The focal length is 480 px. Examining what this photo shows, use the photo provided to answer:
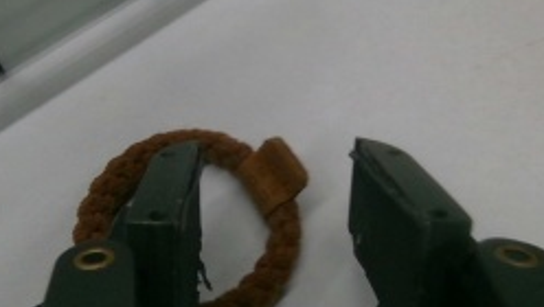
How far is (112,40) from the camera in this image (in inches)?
5.80

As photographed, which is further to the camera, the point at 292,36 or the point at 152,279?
the point at 292,36

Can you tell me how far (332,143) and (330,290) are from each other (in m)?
0.039

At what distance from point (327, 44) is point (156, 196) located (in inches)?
3.59

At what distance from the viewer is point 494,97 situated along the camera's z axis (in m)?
0.139

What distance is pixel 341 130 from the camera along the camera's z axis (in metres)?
0.133

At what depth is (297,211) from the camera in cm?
11.2

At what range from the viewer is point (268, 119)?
5.28 inches

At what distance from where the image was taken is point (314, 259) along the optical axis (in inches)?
4.51

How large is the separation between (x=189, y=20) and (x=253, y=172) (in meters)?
0.064

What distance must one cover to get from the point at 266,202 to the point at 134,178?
0.104 feet

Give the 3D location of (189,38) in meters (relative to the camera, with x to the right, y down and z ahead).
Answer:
(-0.026, -0.036, 0.148)

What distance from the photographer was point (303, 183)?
10.9cm

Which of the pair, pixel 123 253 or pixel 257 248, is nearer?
pixel 123 253

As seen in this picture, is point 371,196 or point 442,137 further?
point 442,137

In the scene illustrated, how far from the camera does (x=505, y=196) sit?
0.124 metres

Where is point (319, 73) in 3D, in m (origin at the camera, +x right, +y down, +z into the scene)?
(0.014, -0.024, 0.142)
